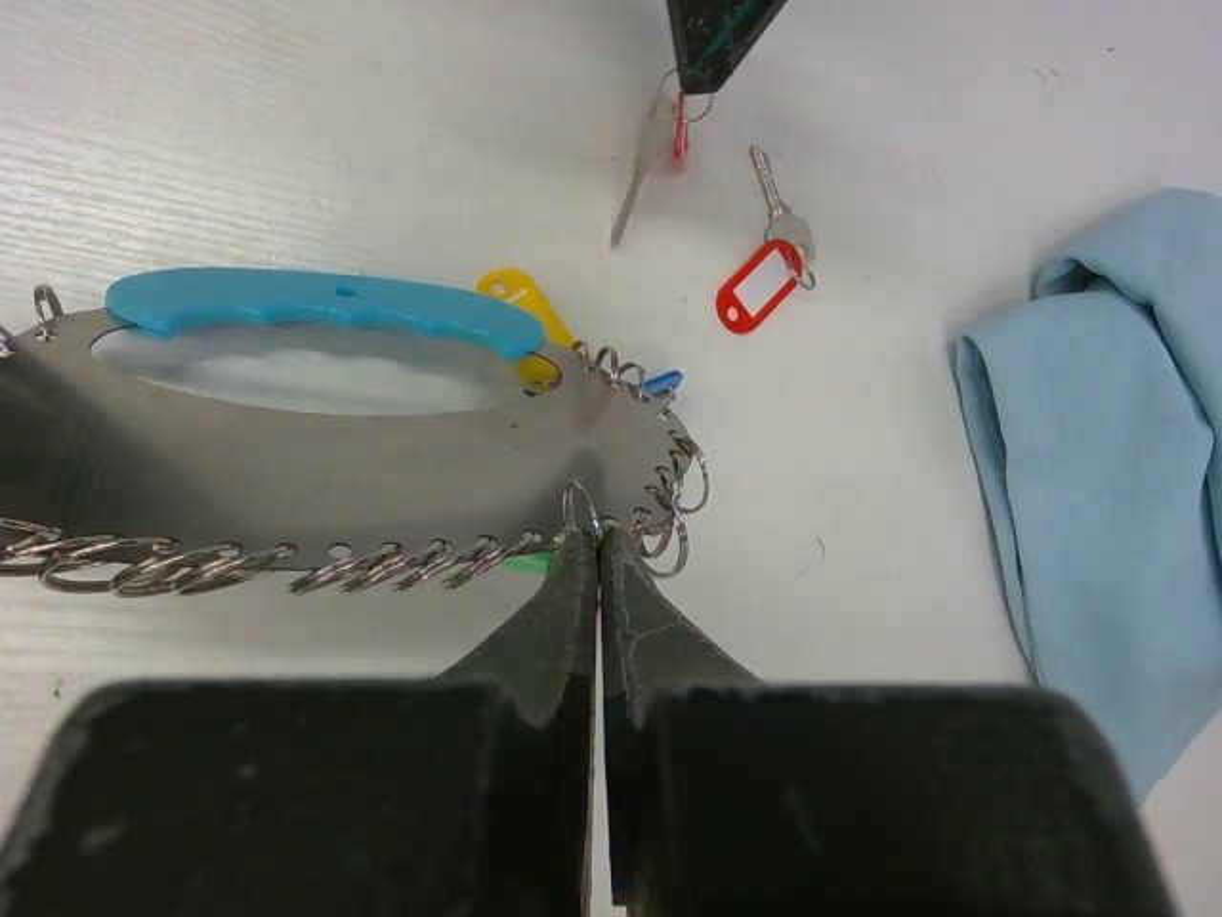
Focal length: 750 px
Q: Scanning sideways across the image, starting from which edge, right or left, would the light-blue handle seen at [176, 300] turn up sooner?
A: Left
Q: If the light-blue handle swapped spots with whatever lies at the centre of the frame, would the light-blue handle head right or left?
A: Right
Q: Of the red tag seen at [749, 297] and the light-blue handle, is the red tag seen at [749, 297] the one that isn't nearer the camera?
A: Yes
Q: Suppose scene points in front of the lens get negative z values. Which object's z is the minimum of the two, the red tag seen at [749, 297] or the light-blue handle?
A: The red tag
